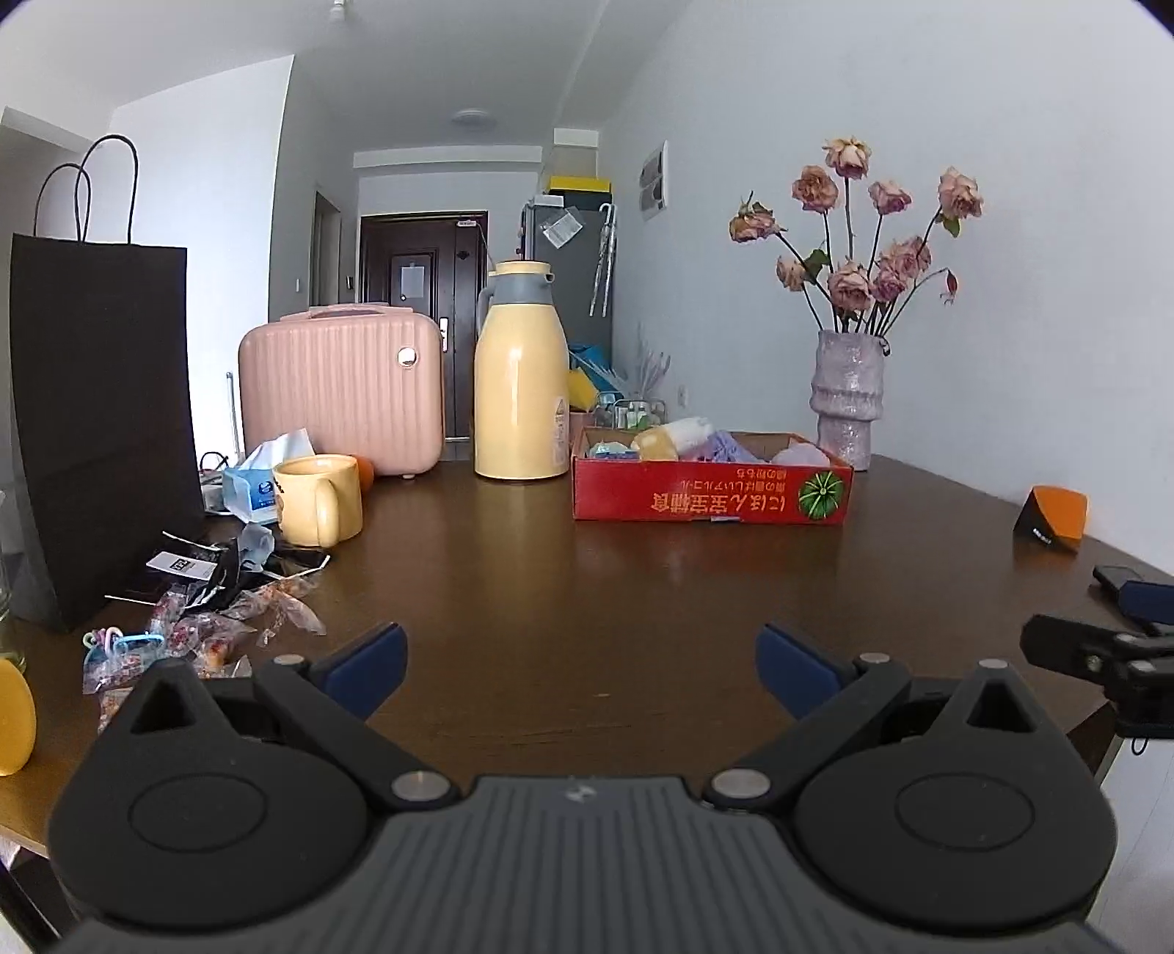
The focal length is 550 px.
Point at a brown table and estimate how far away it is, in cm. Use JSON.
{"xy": [587, 586], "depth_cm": 45.1}
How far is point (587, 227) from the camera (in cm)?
310.6
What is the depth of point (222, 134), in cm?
206.7
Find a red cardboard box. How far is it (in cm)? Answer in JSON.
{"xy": [711, 499], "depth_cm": 60.1}
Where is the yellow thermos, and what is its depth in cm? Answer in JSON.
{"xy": [520, 374], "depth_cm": 73.9}
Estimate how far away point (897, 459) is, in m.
1.013
